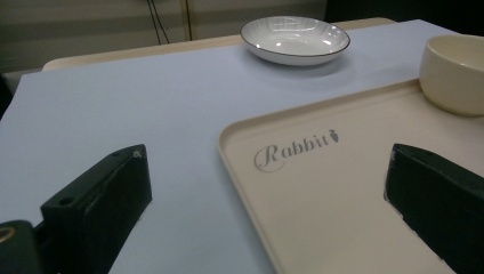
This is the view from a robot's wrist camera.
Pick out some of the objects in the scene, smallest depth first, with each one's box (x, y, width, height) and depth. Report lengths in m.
beige tray: [218, 80, 266, 194], 0.219 m
cream bowl: [419, 34, 65, 82], 0.267 m
cream bowl: [241, 16, 109, 50], 0.449 m

